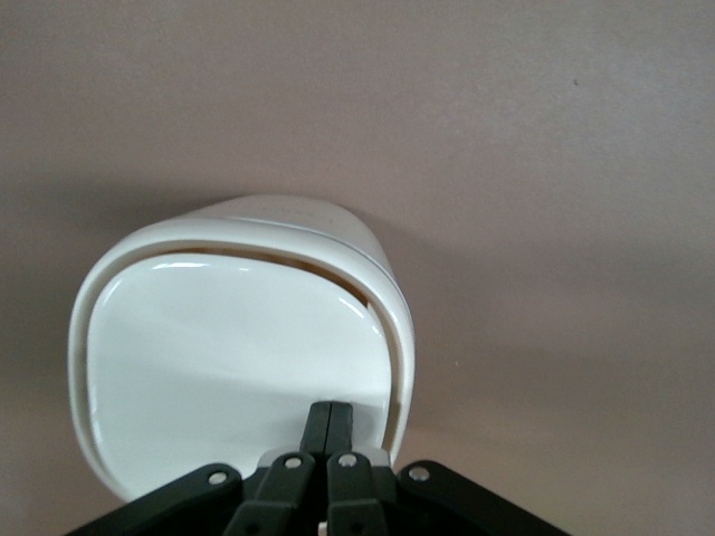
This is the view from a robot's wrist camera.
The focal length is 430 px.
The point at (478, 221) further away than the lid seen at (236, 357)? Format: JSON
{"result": true}
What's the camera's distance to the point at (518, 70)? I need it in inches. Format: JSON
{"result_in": 10}
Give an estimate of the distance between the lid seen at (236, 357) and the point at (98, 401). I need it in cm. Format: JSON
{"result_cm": 6}
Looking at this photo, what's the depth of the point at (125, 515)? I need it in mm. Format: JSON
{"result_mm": 89}
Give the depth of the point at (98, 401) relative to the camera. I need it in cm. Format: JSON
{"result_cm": 16}
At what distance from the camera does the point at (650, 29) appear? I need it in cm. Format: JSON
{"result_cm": 25}
